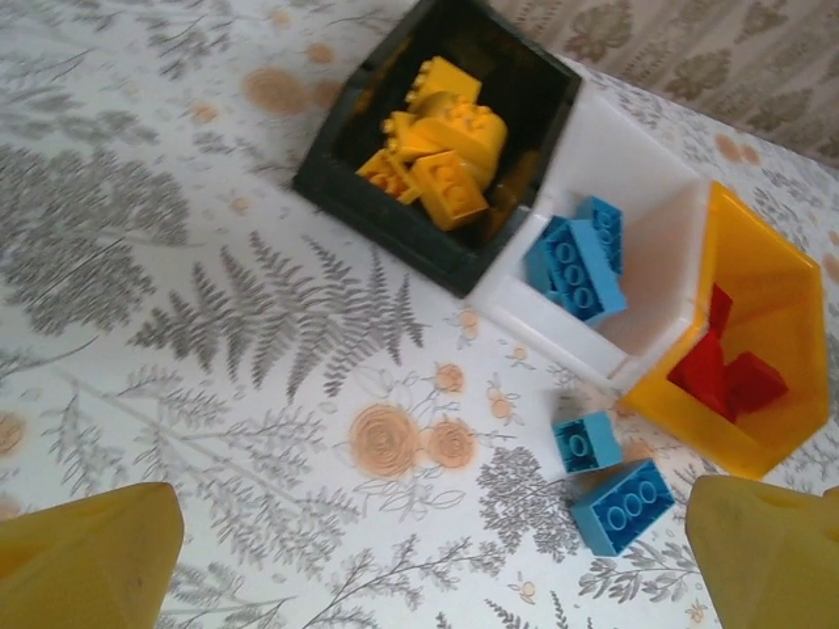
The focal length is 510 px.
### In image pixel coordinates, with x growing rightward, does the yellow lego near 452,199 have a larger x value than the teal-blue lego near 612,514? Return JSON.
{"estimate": "no"}

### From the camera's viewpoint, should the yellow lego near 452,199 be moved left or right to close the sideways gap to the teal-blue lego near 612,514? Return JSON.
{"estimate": "right"}

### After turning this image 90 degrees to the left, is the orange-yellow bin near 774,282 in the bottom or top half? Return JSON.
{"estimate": "top"}

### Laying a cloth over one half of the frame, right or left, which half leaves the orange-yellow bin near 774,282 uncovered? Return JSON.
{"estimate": "left"}

